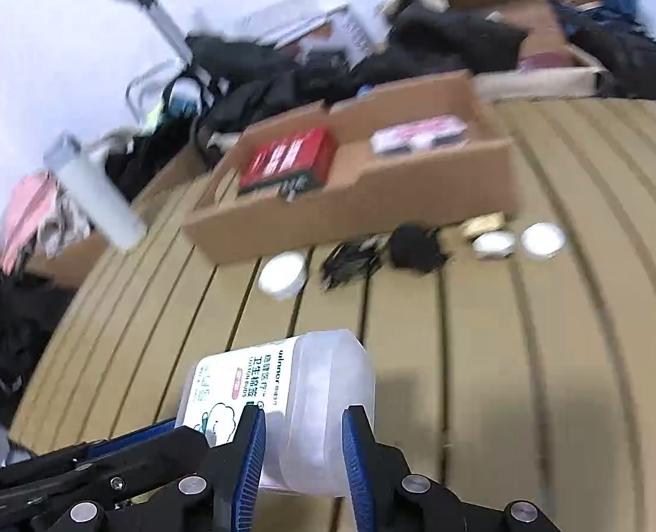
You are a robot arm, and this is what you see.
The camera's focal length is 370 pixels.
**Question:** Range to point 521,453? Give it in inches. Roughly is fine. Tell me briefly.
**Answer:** Around 6 inches.

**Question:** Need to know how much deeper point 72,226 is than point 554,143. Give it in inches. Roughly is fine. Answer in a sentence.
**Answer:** It's 17 inches deeper.

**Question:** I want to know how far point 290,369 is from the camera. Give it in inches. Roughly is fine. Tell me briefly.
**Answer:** Roughly 5 inches.

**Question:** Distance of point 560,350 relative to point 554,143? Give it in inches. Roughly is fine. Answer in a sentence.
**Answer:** I get 10 inches.

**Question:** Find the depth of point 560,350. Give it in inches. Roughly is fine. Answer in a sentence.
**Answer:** It's roughly 8 inches from the lens.

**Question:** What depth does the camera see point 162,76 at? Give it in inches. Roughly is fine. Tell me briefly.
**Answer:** 39 inches.

